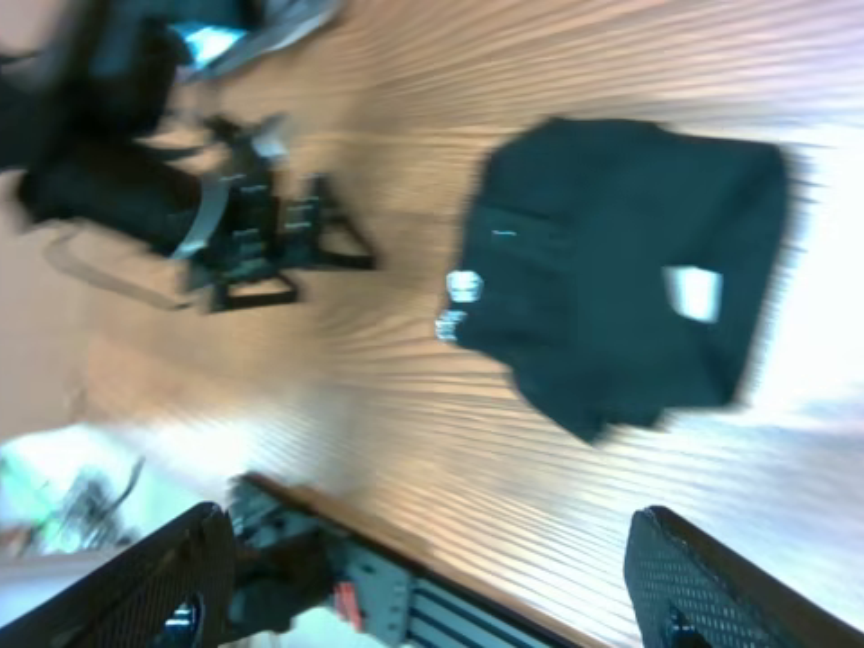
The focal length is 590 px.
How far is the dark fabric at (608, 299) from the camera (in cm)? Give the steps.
Actual span ≈ 20.1 cm
Edges: (579, 436), (646, 123)
Span in the image = √((646 - 579)² + (436 - 123)²) = 320 px
Distance = focal length · actual span / span in the image = 590 · 20.1 / 320 = 37.1 cm
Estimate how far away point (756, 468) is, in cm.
35.6
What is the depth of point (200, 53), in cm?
60.5
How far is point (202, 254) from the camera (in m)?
0.368
